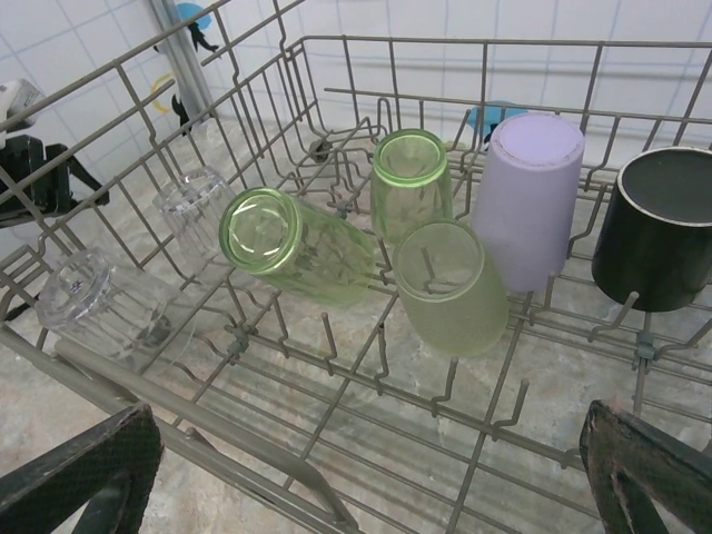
- A person faces the camera. To push the black mug toward the lilac cup, which way should they slide it, their left or right?
- Right
- If the black mug were packed so it is in the same image column as the lilac cup, would that mean pushing it left?
- Yes
